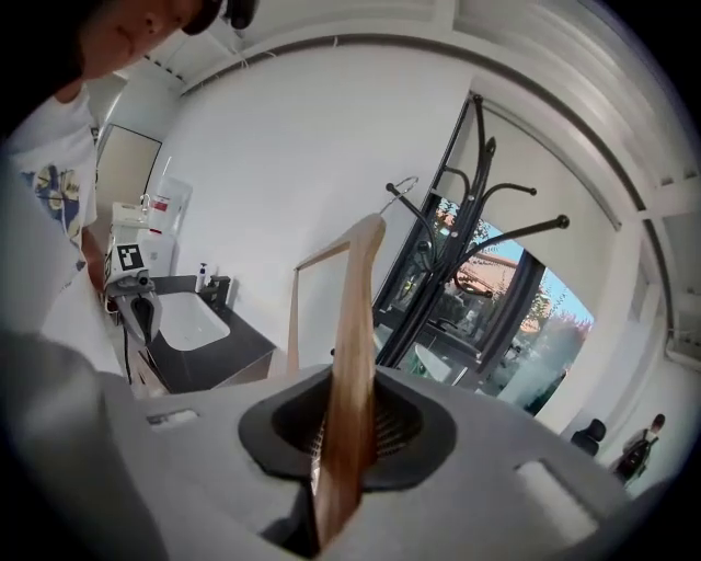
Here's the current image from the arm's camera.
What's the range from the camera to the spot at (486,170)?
27.3 centimeters
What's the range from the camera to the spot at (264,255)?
71.3 centimeters
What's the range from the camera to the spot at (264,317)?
73.4 centimeters
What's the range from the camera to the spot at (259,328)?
74.8 centimeters
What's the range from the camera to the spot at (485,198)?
30.0 centimeters
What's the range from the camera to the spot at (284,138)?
66.4 centimeters
